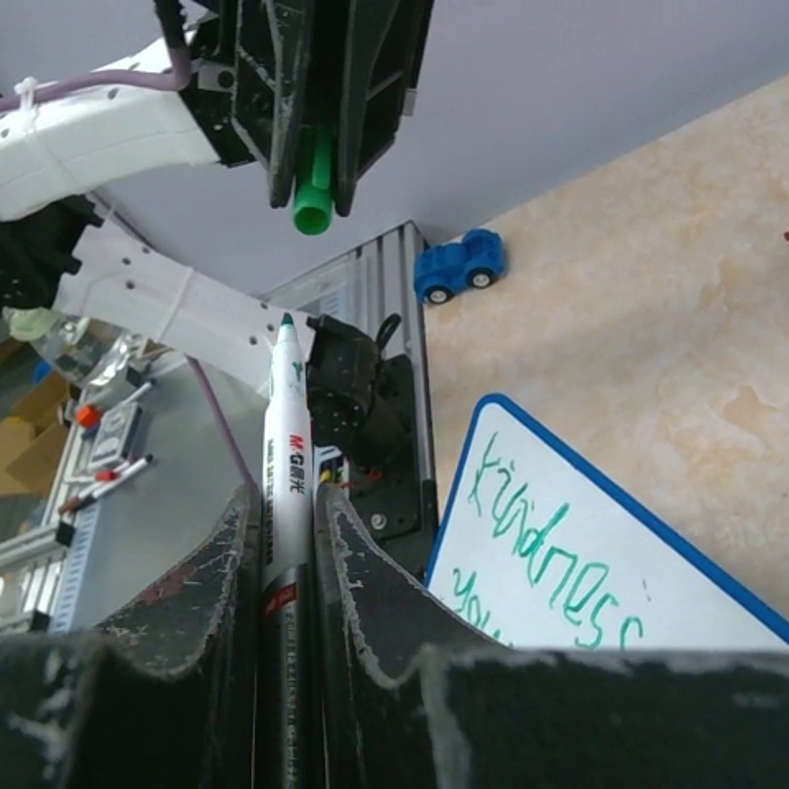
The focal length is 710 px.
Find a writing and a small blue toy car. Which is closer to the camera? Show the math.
Writing: pixel (546, 551), depth ≈ 39.2 cm
Small blue toy car: pixel (459, 265), depth ≈ 72.0 cm
Compare the depths: 39.2 < 72.0
Answer: writing
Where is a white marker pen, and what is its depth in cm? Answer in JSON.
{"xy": [286, 434], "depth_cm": 14.6}
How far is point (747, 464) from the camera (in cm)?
47.3
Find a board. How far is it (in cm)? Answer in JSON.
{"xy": [694, 617], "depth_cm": 30.5}
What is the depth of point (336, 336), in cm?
58.5
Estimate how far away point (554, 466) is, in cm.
38.3
